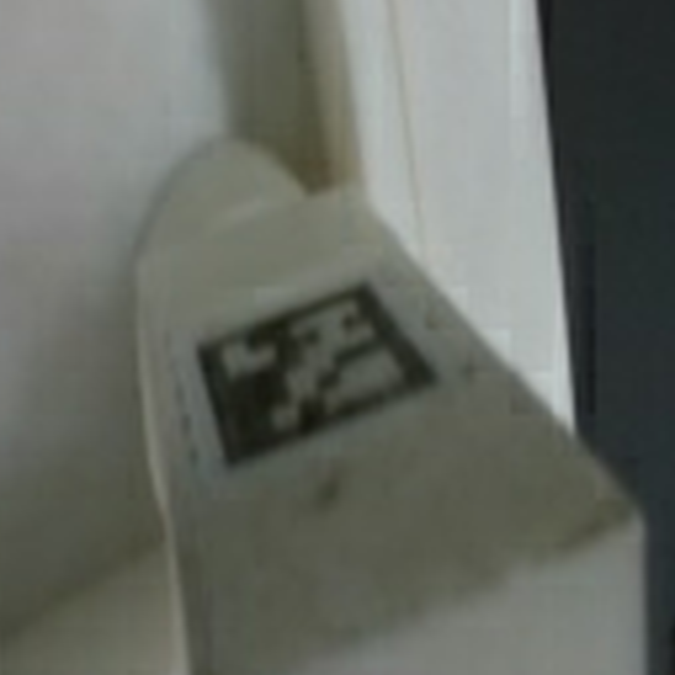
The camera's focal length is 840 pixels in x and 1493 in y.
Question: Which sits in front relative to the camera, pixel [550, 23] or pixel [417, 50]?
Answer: Pixel [417, 50]

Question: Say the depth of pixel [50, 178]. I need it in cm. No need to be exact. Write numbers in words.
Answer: Thirteen centimetres

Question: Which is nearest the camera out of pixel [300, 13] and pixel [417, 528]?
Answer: Pixel [417, 528]

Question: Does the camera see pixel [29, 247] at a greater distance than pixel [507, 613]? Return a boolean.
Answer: True

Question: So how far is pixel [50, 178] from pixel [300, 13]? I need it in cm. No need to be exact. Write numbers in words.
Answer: Four centimetres

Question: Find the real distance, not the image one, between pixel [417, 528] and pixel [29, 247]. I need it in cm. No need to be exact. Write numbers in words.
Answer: Eight centimetres

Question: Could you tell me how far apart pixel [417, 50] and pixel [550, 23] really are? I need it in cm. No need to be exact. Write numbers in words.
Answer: Five centimetres

